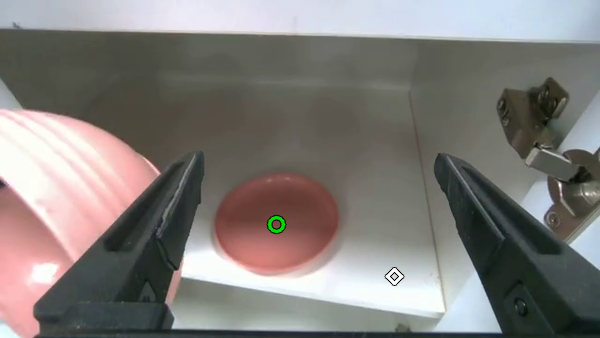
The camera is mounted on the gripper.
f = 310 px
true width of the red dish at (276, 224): 18 centimetres
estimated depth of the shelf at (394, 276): 38 centimetres
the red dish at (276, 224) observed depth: 43 centimetres
